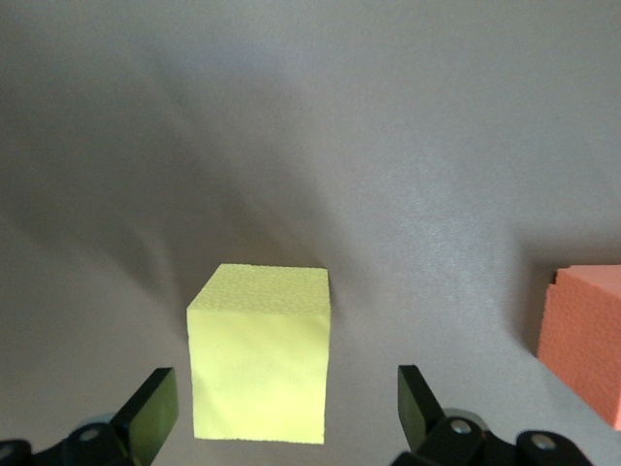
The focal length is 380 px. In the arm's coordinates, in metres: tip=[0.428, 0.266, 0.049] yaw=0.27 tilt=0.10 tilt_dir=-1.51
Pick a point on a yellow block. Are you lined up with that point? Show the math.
Yellow block: at (259, 317)
Spot straight below the gripper: (288, 371)
Error right in the image ~ -0.010 m
Error up in the image ~ 0.028 m
Image right, in the arm's axes = (cos(yaw), sin(yaw)) = (cos(0.27), sin(0.27)) = (0.964, 0.267)
Image up, in the arm's axes = (-sin(yaw), cos(yaw)) = (-0.267, 0.964)
Move = error right * image right + error up * image up = -0.010 * (0.964, 0.267) + 0.028 * (-0.267, 0.964) = (-0.017, 0.024) m
Goal = tip + move = (0.428, 0.266) + (-0.017, 0.024) = (0.411, 0.290) m
Distance to move = sqrt((-0.017)**2 + 0.024**2) = 0.029 m
Lined up (within 0.02 m)? 0.029 >= 0.02, so no
